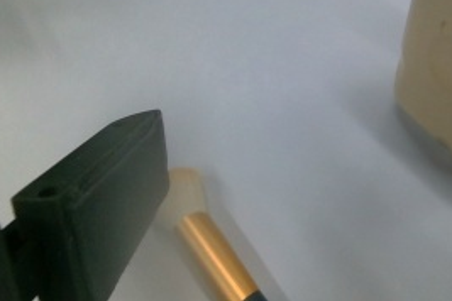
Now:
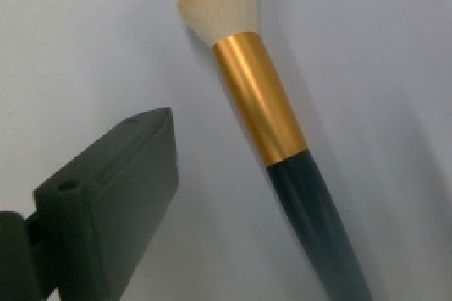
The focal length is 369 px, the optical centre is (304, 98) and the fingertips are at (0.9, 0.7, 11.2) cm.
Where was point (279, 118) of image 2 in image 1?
[232, 269]
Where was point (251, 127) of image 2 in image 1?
[210, 283]
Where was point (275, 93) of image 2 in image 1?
[225, 251]
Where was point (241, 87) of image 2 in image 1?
[198, 252]
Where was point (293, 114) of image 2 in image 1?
[243, 264]
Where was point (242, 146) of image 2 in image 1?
out of view
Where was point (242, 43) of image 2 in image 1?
[195, 220]
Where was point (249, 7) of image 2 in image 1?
[197, 195]
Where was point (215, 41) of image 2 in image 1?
[175, 223]
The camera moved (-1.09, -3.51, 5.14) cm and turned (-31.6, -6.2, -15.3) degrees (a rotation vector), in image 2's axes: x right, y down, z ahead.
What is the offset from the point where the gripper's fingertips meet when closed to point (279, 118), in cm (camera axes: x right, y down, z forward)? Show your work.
Match in image 1: (232, 269)
Lens distortion: small
Corrected for the turn = (232, 269) rotated by (31.6, 6.2, 15.3) degrees = (265, 38)
Shift in y = 38 - 118 = -80 px
Pixels from centre = 38 - 98 = -60 px
Depth = (focal length · move down - pixels from centre · move ahead) / shift = (369 · (-3.51) - (-60) · 5.14) / (-80) = (-1295.19 - (-308.4)) / (-80) = -986.79 / (-80) = 12.3 cm
Right of the camera = (x - centre x) · depth / focal length = (279 - 304) · 12.3 / 369 = -0.8 cm
Down from the camera = (y - centre y) · depth / focal length = (118 - 98) · 12.3 / 369 = 0.7 cm
Offset = (right, down, depth) - fingertips = (-0.8, 0.7, 12.3) - (0.9, 0.7, 11.2) = (-1.7, 0.0, 1.1) cm
Would the fingertips close on that exact spot? maybe
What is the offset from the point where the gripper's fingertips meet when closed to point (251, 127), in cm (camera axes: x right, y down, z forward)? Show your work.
Match in image 1: (210, 283)
Lens distortion: small
Corrected for the turn = (210, 283) rotated by (31.6, 6.2, 15.3) degrees = (244, 44)
Shift in y = 44 - 127 = -83 px
Pixels from centre = 44 - 98 = -54 px
Depth = (focal length · move down - pixels from centre · move ahead) / shift = (369 · (-3.51) - (-54) · 5.14) / (-83) = (-1295.19 - (-277.56)) / (-83) = -1017.63 / (-83) = 12.3 cm
Right of the camera = (x - centre x) · depth / focal length = (251 - 304) · 12.3 / 369 = -1.8 cm
Down from the camera = (y - centre y) · depth / focal length = (127 - 98) · 12.3 / 369 = 1.0 cm
Offset = (right, down, depth) - fingertips = (-1.8, 1.0, 12.3) - (0.9, 0.7, 11.2) = (-2.7, 0.3, 1.1) cm
Would the fingertips close on that exact spot? maybe
